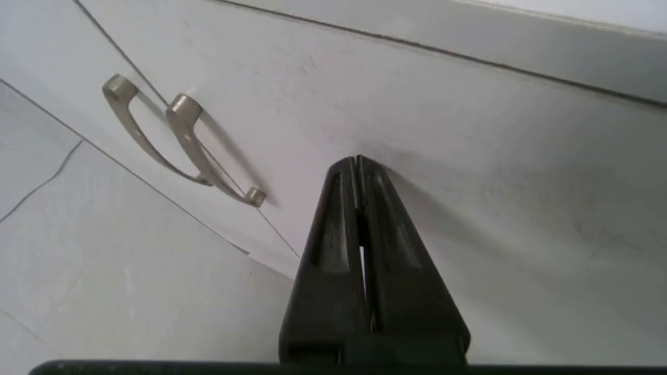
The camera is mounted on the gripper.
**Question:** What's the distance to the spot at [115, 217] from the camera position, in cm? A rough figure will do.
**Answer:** 109 centimetres

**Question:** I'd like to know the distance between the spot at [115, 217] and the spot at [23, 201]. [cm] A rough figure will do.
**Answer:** 38 centimetres

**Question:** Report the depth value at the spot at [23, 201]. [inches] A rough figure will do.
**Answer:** 46 inches

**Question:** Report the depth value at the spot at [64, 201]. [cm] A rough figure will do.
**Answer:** 115 centimetres

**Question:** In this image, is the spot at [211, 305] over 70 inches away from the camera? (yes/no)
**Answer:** no

